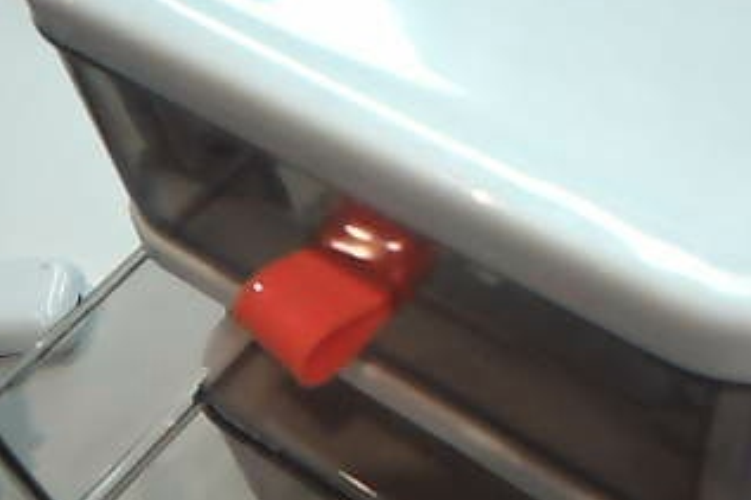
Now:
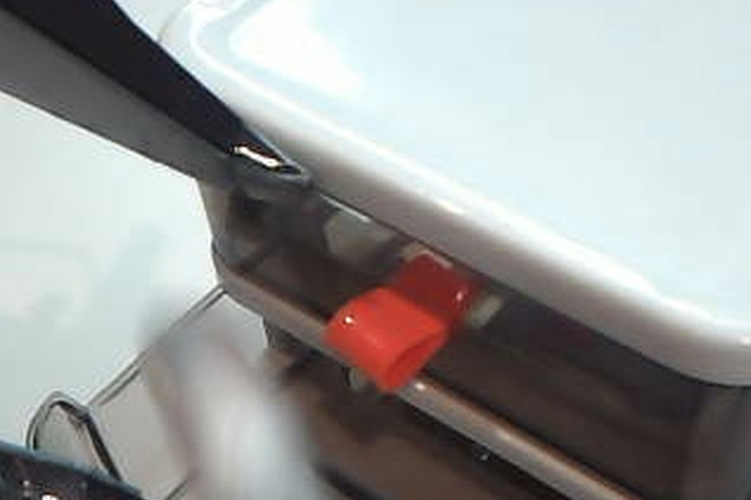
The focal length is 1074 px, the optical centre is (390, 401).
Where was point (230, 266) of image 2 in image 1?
[151, 225]
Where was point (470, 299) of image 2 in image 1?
[417, 262]
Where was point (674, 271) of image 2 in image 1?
[672, 220]
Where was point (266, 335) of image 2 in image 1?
[212, 299]
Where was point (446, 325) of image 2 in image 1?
[386, 297]
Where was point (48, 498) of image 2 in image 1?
moved
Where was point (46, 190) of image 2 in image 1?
[39, 133]
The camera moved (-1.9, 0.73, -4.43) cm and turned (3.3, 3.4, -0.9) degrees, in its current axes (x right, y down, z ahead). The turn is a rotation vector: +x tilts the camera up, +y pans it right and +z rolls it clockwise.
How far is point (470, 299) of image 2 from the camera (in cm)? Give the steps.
Same point in image 1: (417, 262)
Lens distortion: small
Corrected for the turn = (417, 262) rotated by (-3.3, -3.4, 0.9) degrees = (355, 324)
Shift in x = 355 - 470 = -115 px
Pixels from centre = 355 - 390 = -35 px
Depth = (focal length · move right - pixels from centre · move ahead) / shift = (1074 · (-1.9) - (-35) · (-4.43)) / (-115) = (-2040.6 - 155.05) / (-115) = -2195.65 / (-115) = 19.1 cm
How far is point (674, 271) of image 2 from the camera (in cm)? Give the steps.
Same point in image 1: (672, 220)
Lens distortion: small
Corrected for the turn = (672, 220) rotated by (-3.3, -3.4, 0.9) degrees = (605, 289)
Shift in x = 605 - 674 = -69 px
Pixels from centre = 605 - 390 = 215 px
Depth = (focal length · move right - pixels from centre · move ahead) / shift = (1074 · (-1.9) - 215 · (-4.43)) / (-69) = (-2040.6 - (-952.45)) / (-69) = -1088.15 / (-69) = 15.8 cm
